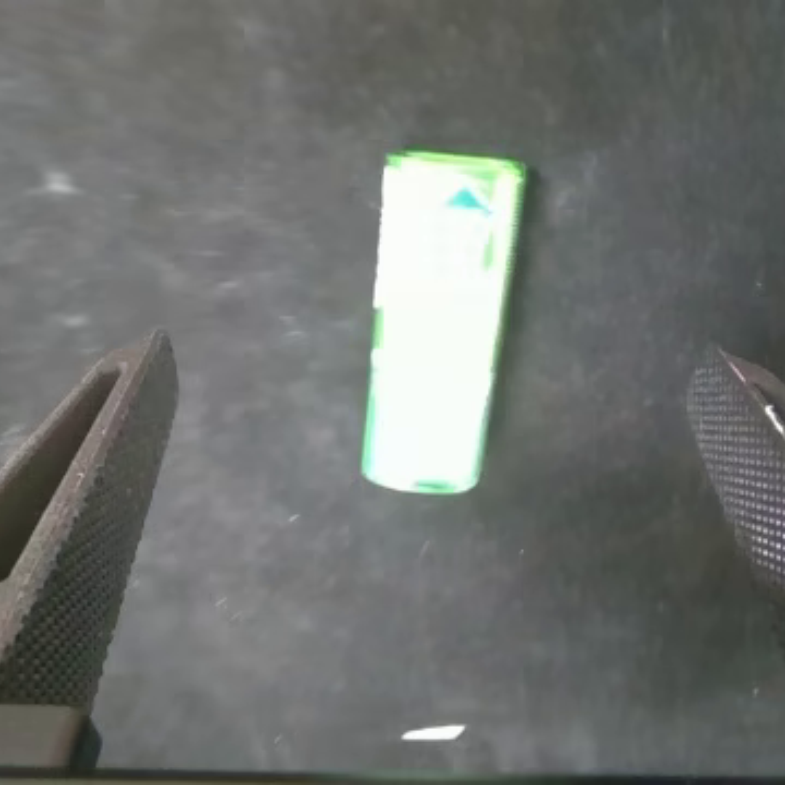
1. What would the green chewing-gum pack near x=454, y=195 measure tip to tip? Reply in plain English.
Tip to tip, the green chewing-gum pack near x=454, y=195 measures about 81 mm.
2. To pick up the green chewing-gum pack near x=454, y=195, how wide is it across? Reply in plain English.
To fit around the green chewing-gum pack near x=454, y=195, the fingers should spread 29 mm.
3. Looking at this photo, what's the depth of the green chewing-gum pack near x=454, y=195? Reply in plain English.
The depth of the green chewing-gum pack near x=454, y=195 is 151 mm.
